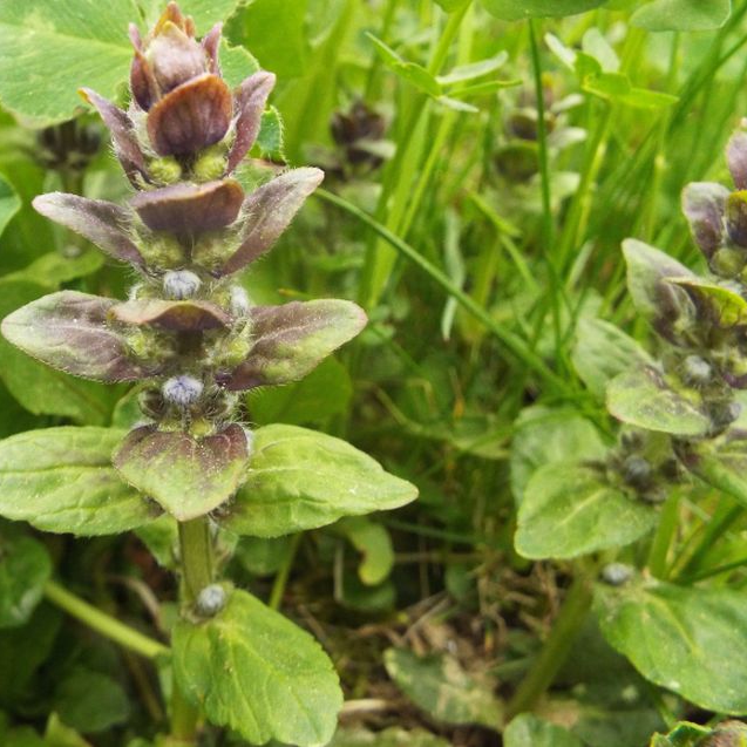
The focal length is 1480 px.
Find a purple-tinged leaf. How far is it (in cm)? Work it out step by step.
Location: (73, 337)
Endpoints: (14, 312), (155, 372)
Size in pixels = √((155 - 14)² + (372 - 312)²) = 153 px
True size ≈ 1.8 cm
Depth = focal length × true size / size in pixels = 1480 × 1.8 / 153 = 17.4 cm
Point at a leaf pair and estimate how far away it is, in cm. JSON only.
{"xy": [163, 470], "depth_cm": 16.8}
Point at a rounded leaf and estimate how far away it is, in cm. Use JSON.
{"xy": [53, 481], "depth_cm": 17.7}
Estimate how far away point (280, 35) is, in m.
0.234
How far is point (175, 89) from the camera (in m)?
0.157
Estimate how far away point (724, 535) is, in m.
0.220
